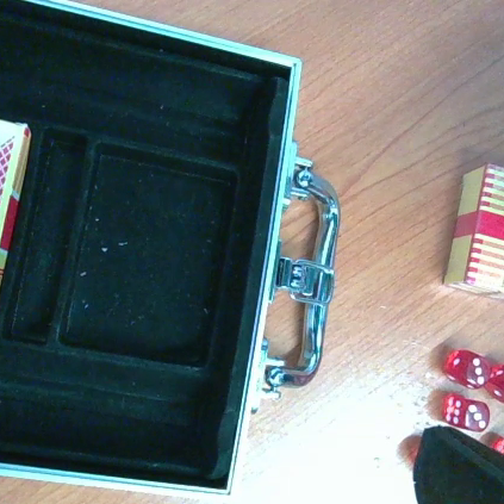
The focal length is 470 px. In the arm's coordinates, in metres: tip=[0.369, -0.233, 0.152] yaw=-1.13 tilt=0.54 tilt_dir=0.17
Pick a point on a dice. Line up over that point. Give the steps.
Dice: at (467, 368)
Where the gripper would land: (160, 386)
Gap right in the image ≈ 0.158 m
Gap up in the image ≈ 0.005 m
Image right, in the arm's axes = (cos(yaw), sin(yaw)) = (cos(-1.13), sin(-1.13)) = (0.427, -0.904)
Image up, in the arm's axes = (-sin(yaw), cos(yaw)) = (0.904, 0.427)
Move = gap right * image right + gap up * image up = 0.158 * (0.427, -0.904) + 0.005 * (0.904, 0.427) = (0.072, -0.141) m
Goal = tip + move = (0.369, -0.233) + (0.072, -0.141) = (0.441, -0.374) m
Length of the move = sqrt(0.072^2 + (-0.141)^2) = 0.158 m
Lined up before the move (within 0.02 m)? 0.158 >= 0.02, so no
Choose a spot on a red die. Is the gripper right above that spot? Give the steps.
Red die: at (467, 414)
Where the gripper would land: (160, 386)
Gap right in the image ≈ 0.156 m
Gap up in the image ≈ -0.018 m
Image right, in the arm's axes = (cos(yaw), sin(yaw)) = (cos(-1.13), sin(-1.13)) = (0.427, -0.904)
Image up, in the arm's axes = (-sin(yaw), cos(yaw)) = (0.904, 0.427)
Move = gap right * image right + gap up * image up = 0.156 * (0.427, -0.904) + (-0.018) * (0.904, 0.427) = (0.050, -0.149) m
Goal = tip + move = (0.369, -0.233) + (0.050, -0.149) = (0.419, -0.382) m
Length of the move = sqrt(0.050^2 + (-0.149)^2) = 0.157 m
Lined up (within 0.02 m)? 0.157 >= 0.02, so no
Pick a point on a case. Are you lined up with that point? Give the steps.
Case: at (120, 368)
Where the gripper would land: (160, 386)
Gap right in the image ≈ -0.018 m
Gap up in the image ≈ 0.009 m
Image right, in the arm's axes = (cos(yaw), sin(yaw)) = (cos(-1.13), sin(-1.13)) = (0.427, -0.904)
Image up, in the arm's axes = (-sin(yaw), cos(yaw)) = (0.904, 0.427)
Move = gap right * image right + gap up * image up = -0.018 * (0.427, -0.904) + 0.009 * (0.904, 0.427) = (0.000, 0.020) m
Goal = tip + move = (0.369, -0.233) + (0.000, 0.020) = (0.369, -0.213) m
Length of the move = sqrt(0.000^2 + 0.020^2) = 0.02000 m
Lined up (within 0.02 m)? 0.02000 >= 0.02, so no
